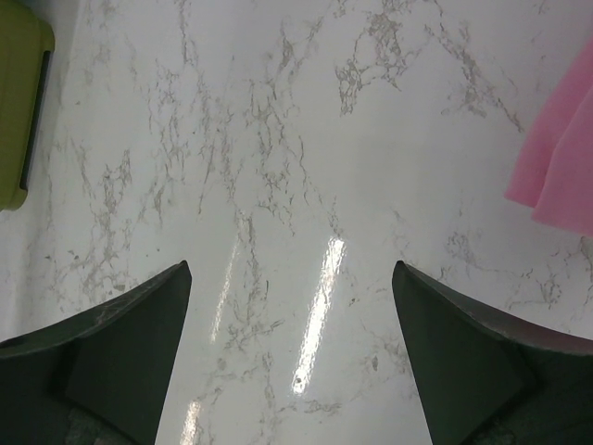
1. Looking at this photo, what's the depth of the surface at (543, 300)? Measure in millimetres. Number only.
254
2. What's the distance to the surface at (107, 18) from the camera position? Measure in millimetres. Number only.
522
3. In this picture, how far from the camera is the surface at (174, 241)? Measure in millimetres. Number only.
438
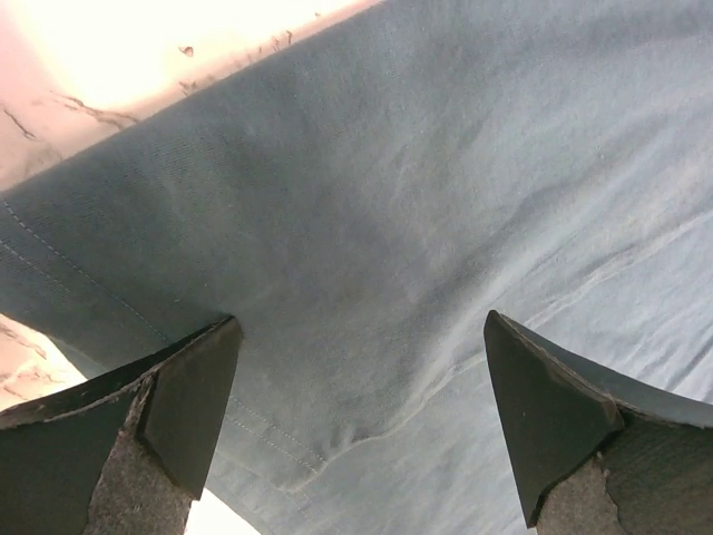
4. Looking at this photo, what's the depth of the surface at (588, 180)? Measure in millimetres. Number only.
177
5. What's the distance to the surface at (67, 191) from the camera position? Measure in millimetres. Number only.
118
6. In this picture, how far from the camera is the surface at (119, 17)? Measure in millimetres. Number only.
106
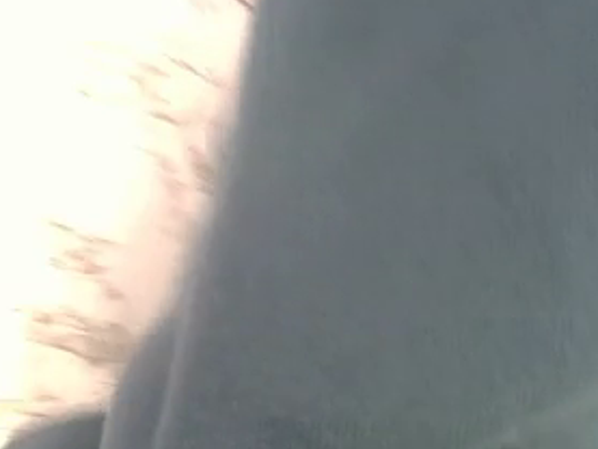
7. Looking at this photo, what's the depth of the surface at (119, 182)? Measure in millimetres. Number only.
429
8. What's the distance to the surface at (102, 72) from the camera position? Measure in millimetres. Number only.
439
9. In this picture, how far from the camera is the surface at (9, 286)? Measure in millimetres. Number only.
423
